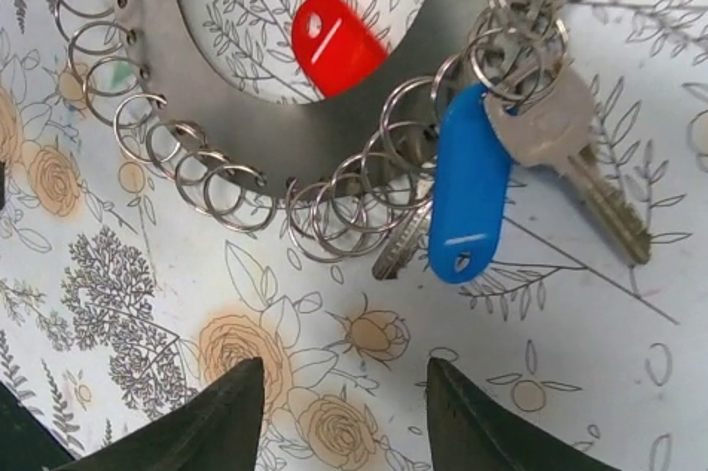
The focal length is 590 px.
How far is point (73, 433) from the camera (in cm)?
26.3
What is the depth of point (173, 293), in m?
0.211
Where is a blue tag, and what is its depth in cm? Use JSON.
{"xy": [472, 177], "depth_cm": 13.6}
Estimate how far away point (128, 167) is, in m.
0.206
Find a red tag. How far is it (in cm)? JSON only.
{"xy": [336, 51], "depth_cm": 15.6}
